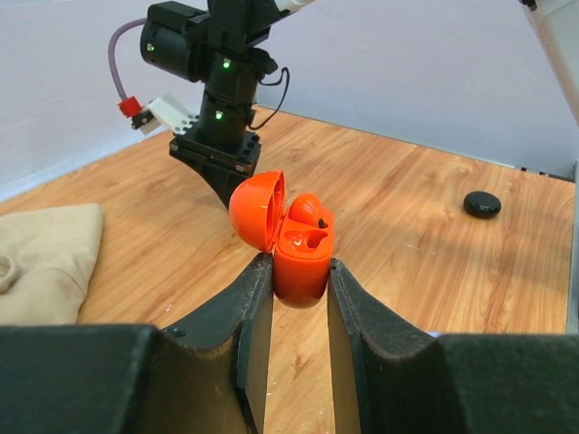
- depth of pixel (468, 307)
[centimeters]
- 38.9 cm or so.
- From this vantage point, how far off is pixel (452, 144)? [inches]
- Depth: 30.1 in.
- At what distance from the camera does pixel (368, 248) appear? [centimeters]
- The depth is 46.6 cm.
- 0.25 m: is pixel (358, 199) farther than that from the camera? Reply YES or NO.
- YES.
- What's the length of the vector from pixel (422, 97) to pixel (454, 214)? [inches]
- My estimate is 13.0 in.
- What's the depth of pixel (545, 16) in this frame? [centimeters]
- Somewhere near 28.9 cm.
